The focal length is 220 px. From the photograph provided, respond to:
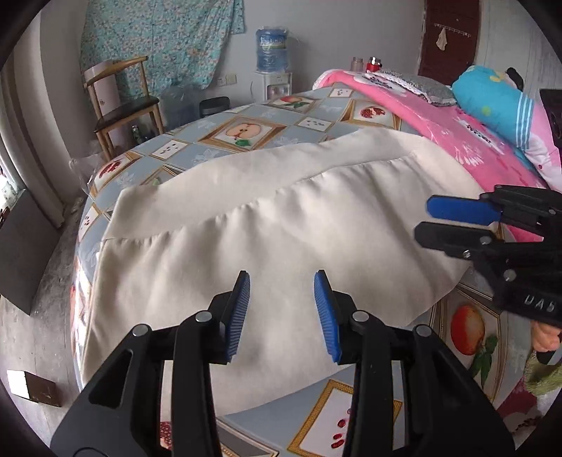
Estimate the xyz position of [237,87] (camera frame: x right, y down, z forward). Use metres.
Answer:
(-0.391, -1.185, 1.583)

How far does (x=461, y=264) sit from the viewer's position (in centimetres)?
15.7

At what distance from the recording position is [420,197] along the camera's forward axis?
220mm

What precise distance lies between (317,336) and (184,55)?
1914 mm

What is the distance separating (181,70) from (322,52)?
1.298 metres

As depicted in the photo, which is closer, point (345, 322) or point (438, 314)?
point (345, 322)

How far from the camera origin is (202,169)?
0.239 m

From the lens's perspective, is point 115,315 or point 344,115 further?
point 344,115

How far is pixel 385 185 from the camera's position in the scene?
0.227 metres

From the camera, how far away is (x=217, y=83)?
4.878 feet

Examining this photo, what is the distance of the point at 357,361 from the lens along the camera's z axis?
0.208ft

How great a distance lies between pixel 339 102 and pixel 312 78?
1.679m

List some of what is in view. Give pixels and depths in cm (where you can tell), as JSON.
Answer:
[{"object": "large cream garment", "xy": [281, 218], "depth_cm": 19.7}, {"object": "blue plush pillow", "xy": [492, 98]}, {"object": "pink blanket", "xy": [456, 140], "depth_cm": 35.0}, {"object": "wooden chair", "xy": [129, 111], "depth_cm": 82.3}, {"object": "water dispenser", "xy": [272, 52]}]

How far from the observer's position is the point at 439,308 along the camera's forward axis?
156mm

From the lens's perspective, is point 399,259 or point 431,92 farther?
point 431,92

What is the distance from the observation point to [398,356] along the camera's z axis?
61mm

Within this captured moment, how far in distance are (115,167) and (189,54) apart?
5.072 ft

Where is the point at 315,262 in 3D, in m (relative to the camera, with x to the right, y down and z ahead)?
(0.026, 0.031, 0.166)
